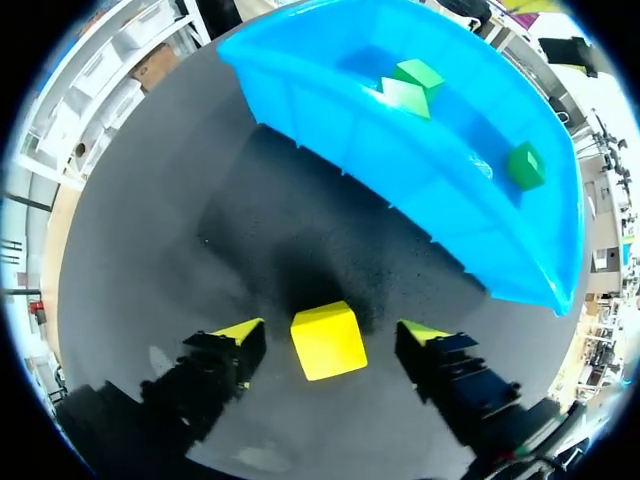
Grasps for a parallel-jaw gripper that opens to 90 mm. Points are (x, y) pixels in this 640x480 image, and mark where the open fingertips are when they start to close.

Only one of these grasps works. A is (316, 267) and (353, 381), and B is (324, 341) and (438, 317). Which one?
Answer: A

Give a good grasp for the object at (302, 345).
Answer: [[283, 342], [372, 320]]

